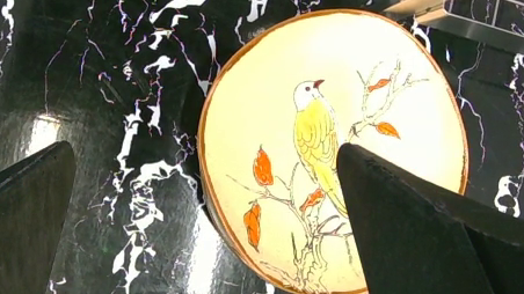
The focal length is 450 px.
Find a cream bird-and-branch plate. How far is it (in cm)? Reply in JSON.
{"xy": [327, 80], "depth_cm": 33.0}
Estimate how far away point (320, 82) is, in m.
0.329
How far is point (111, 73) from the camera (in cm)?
32.3
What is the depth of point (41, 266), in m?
0.118
